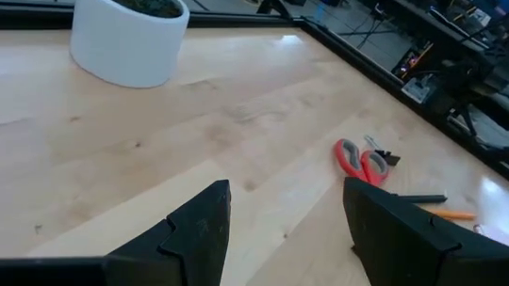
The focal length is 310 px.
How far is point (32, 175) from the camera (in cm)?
18.1
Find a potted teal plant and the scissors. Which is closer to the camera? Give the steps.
Potted teal plant: at (132, 17), depth: about 24.3 cm
Scissors: at (366, 167), depth: about 35.0 cm
Comparison: 24.3 < 35.0
Answer: potted teal plant
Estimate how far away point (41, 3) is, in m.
0.288
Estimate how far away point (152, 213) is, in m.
0.200
